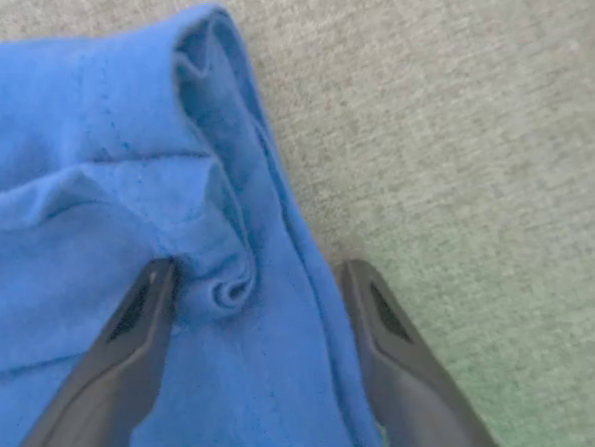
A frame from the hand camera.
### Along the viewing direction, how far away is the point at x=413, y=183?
Approximately 3.8 in

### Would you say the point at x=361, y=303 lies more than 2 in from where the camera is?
Yes

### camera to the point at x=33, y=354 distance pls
Approximately 3.7 in

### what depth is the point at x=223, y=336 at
Approximately 3.8 in

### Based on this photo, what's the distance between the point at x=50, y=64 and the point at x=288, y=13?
Approximately 2.0 in

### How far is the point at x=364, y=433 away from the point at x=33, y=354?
Approximately 2.6 in

